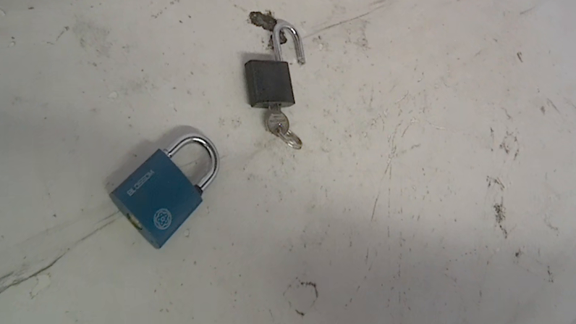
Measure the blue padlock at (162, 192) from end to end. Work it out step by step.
Real size ≈ 6.7 cm
Edge pixels: (132, 223), (212, 143)
Apparent size = √((212 - 132)² + (223 - 143)²) = 113 px
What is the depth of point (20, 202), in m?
0.240
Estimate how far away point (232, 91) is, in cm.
31.8
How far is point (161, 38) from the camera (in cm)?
30.1
